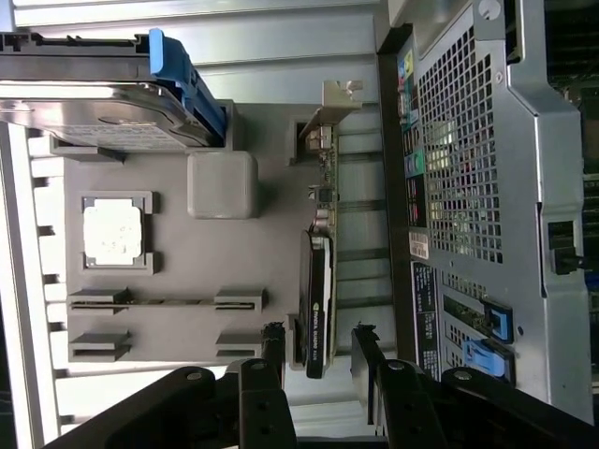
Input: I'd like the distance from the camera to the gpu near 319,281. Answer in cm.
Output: Measured from the camera, the gpu near 319,281 is 22 cm away.
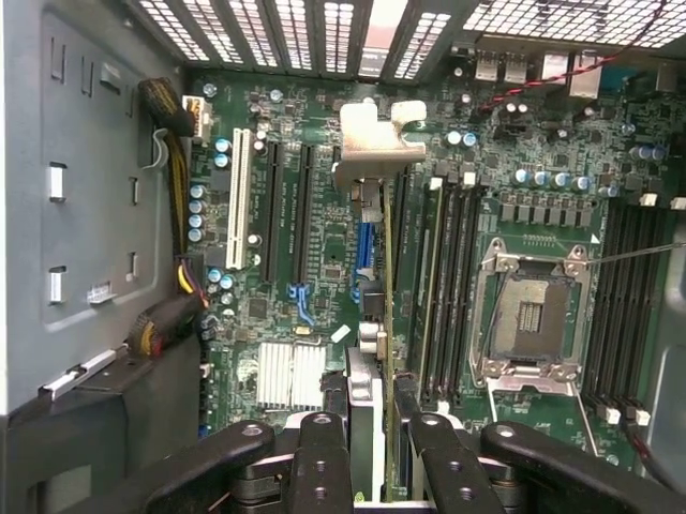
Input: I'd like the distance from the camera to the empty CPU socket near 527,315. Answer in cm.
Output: Measured from the camera, the empty CPU socket near 527,315 is 28 cm away.
